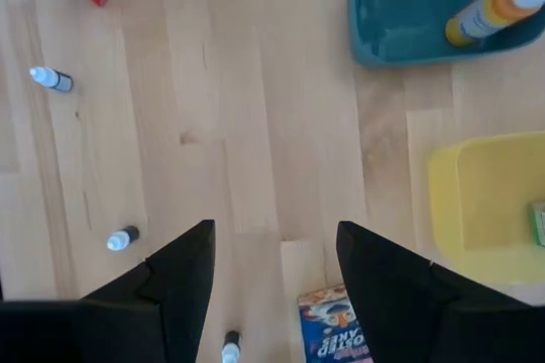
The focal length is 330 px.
Relative to the TCP, is the teal bin seen at <397, 26> off to the right? Answer yes or no.
yes

Estimate the gripper-frame move that brings the fingertips to the yellow-orange bottle seen at <488, 15>. [cm] A rough figure will do. Count right and up and forward as positive.
(18, 9, 20)

Vertical misalignment, gripper frame, to the teal bin seen at <397, 26>: how much and which way? [cm] A rough figure will do. Count up as positive.
8

find the forward offset of the teal bin seen at <397, 26> from the fingertips along the gripper's pointing direction
[cm] A rough figure will do.
26

